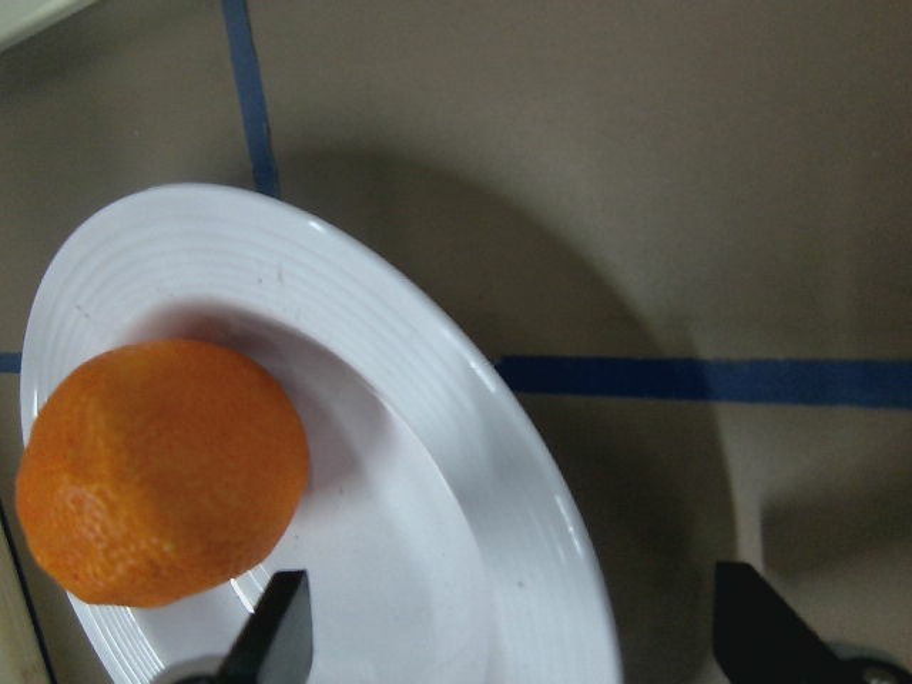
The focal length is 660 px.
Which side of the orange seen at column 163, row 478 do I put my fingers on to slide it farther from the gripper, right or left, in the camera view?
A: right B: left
A
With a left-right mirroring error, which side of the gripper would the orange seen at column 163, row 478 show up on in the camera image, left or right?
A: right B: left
A
